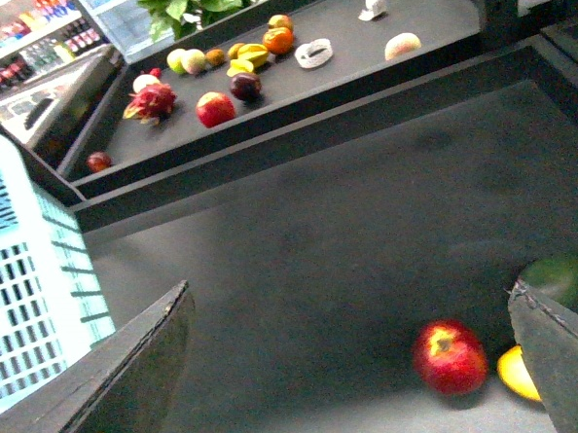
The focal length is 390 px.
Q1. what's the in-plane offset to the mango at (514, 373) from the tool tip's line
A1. right 20.3 centimeters, then down 28.4 centimeters

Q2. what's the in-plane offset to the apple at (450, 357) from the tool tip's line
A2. right 13.2 centimeters, then down 26.1 centimeters

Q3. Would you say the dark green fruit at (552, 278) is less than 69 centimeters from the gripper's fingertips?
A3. yes

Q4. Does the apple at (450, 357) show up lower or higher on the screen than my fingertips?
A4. lower

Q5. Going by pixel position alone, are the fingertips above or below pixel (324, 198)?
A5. below

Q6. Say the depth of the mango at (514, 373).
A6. 40.1 centimeters

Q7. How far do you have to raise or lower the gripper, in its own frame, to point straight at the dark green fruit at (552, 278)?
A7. down 21.4 centimeters

